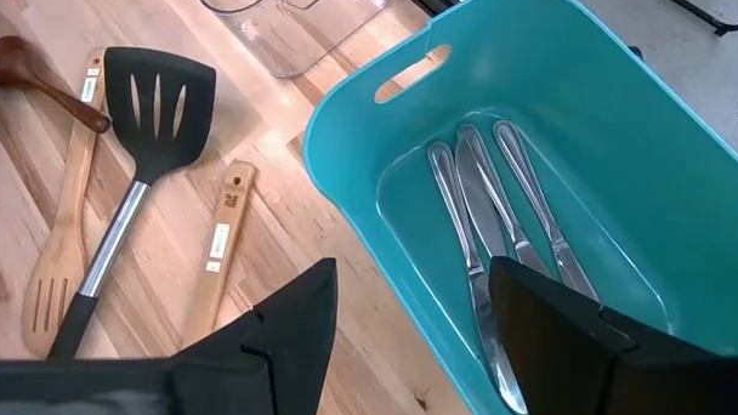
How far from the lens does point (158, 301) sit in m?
0.348

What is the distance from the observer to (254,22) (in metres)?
0.403

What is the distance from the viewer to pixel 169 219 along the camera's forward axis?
365 millimetres

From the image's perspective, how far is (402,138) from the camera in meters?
0.321

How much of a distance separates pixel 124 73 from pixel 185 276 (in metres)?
0.196

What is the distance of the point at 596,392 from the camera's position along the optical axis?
0.062 metres

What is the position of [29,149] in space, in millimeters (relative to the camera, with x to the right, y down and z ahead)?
(-348, -59, 409)

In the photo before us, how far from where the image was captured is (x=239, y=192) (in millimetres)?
353

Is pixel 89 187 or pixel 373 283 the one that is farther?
pixel 89 187

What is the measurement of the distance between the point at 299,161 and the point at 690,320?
0.328 m

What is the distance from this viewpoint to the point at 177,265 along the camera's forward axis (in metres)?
0.353

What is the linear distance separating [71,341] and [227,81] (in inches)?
10.55

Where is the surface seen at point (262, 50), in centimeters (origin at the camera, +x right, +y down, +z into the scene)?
(-10.6, -15.7, 39.3)

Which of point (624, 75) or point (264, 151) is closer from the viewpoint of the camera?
point (624, 75)

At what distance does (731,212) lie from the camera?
0.210 meters

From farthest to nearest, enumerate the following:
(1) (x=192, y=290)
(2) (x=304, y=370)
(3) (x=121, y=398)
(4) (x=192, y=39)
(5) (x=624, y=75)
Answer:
(4) (x=192, y=39), (1) (x=192, y=290), (5) (x=624, y=75), (2) (x=304, y=370), (3) (x=121, y=398)

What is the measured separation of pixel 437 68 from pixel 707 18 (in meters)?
1.467

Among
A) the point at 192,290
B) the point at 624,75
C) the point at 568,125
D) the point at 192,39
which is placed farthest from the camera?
the point at 192,39

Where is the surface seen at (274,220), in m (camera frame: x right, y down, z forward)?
(-0.083, 0.011, 0.349)

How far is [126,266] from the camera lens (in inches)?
14.18

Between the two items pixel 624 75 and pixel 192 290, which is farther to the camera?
pixel 192 290

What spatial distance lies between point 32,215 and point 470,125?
427mm

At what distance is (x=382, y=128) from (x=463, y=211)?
9.5 cm
